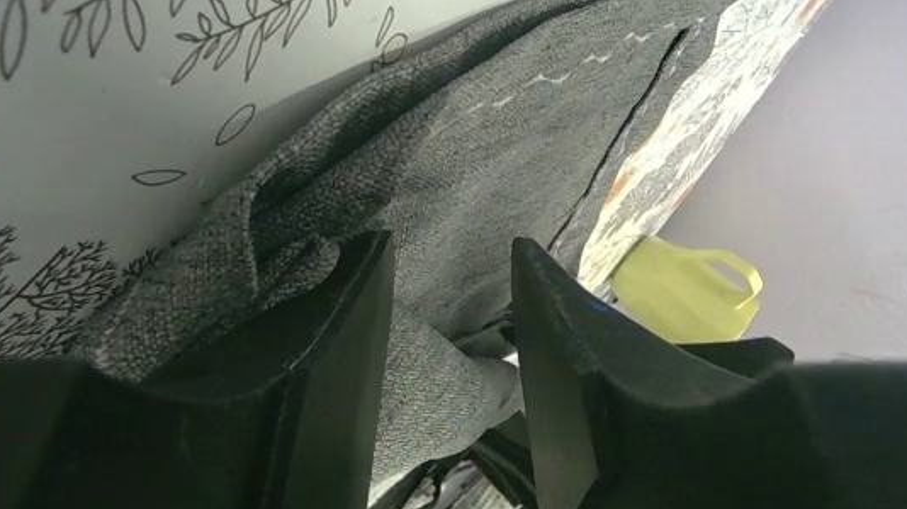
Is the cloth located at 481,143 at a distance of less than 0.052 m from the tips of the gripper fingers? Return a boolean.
True
